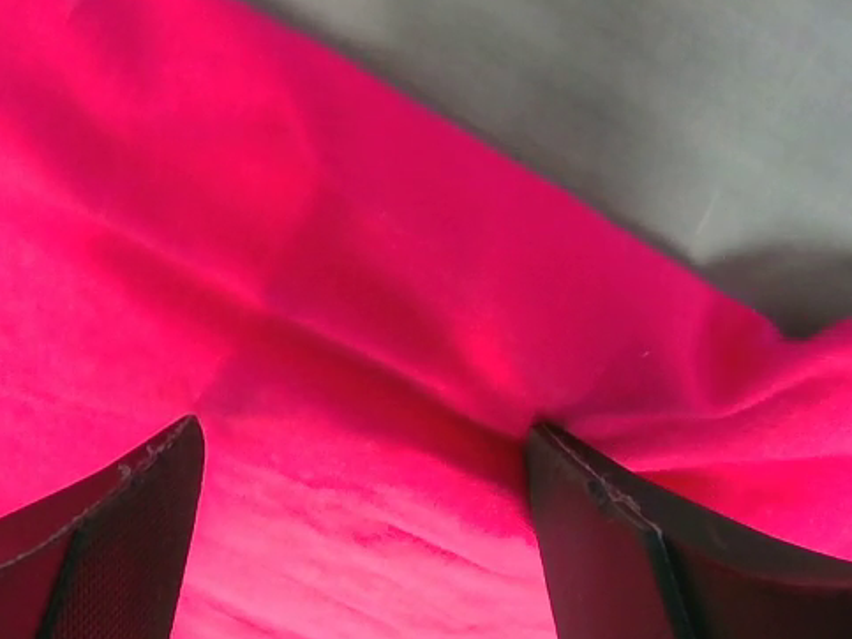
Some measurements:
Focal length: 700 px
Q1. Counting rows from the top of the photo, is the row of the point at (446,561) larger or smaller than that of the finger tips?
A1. The row number is larger for the point at (446,561).

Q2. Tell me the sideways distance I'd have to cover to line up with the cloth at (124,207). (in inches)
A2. Approximately 1.8 inches to the left.

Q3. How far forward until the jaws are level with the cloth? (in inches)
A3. Approx. 0.9 inches.

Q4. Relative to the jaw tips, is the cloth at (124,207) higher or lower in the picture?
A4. In the picture, the cloth at (124,207) appears higher than the jaw tips.

